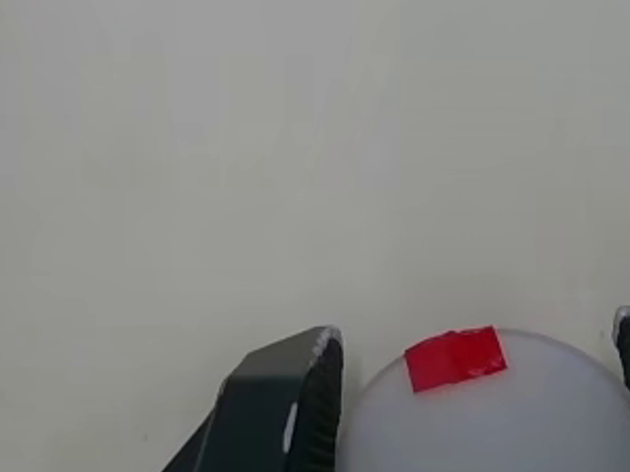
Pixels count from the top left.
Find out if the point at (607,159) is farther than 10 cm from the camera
yes
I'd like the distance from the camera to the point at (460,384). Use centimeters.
8.3
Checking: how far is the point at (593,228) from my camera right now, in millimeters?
130
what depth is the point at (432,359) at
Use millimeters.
85
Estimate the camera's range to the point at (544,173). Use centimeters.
13.9
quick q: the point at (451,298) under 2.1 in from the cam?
no
